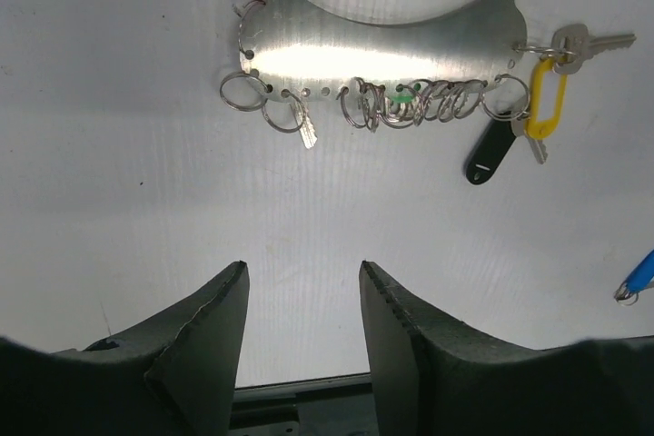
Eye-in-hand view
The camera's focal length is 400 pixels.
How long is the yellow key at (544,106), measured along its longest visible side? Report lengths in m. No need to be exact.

about 0.05 m

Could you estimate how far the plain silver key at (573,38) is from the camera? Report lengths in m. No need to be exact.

about 0.22 m

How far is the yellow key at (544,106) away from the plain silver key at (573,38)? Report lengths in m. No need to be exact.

about 0.04 m

